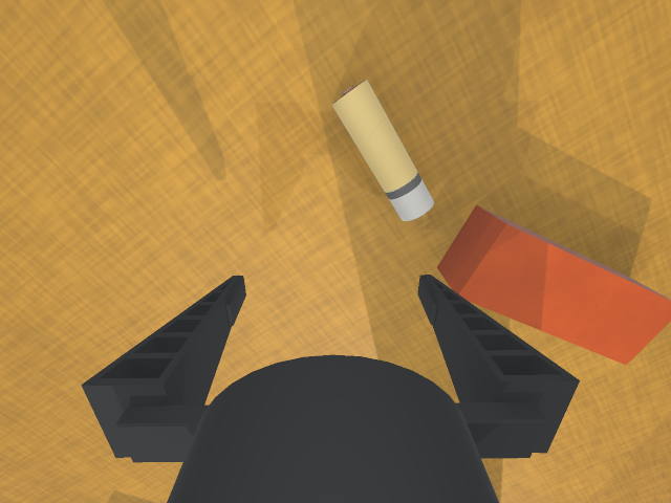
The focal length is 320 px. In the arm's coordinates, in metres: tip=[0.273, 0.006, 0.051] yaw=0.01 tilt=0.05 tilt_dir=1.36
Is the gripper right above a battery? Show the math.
Battery: pixel (383, 151)
Going straight down, the gripper lands at: (331, 255)
Offset right in the image ~ 0.023 m
Offset up in the image ~ 0.059 m
Image right, in the arm's axes = (cos(yaw), sin(yaw)) = (cos(0.01), sin(0.01)) = (1.000, 0.010)
Image up, in the arm's axes = (-sin(yaw), cos(yaw)) = (-0.010, 1.000)
Move = offset right * image right + offset up * image up = 0.023 * (1.000, 0.010) + 0.059 * (-0.010, 1.000) = (0.022, 0.059) m
New position = tip + move = (0.273, 0.006) + (0.022, 0.059) = (0.295, 0.065) m
Distance to move = sqrt(0.022**2 + 0.059**2) = 0.063 m
Lined up (within 0.02 m)? 0.063 >= 0.02, so no
